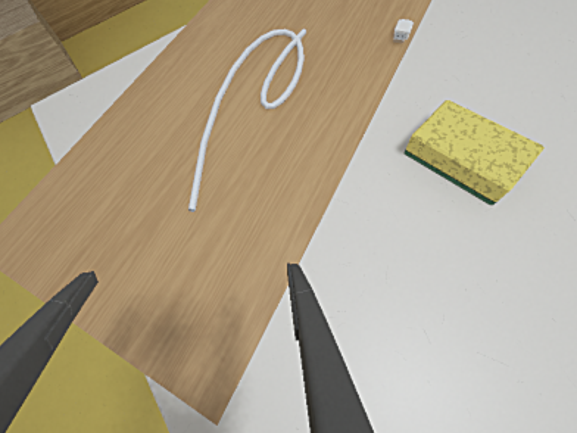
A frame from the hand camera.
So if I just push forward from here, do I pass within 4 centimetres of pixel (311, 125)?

nope

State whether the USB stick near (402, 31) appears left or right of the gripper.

right

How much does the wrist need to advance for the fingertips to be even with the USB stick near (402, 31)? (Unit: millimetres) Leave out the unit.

338

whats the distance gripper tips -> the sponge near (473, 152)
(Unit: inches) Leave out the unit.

10.4

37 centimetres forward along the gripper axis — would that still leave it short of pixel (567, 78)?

nope

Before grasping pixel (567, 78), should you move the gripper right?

yep

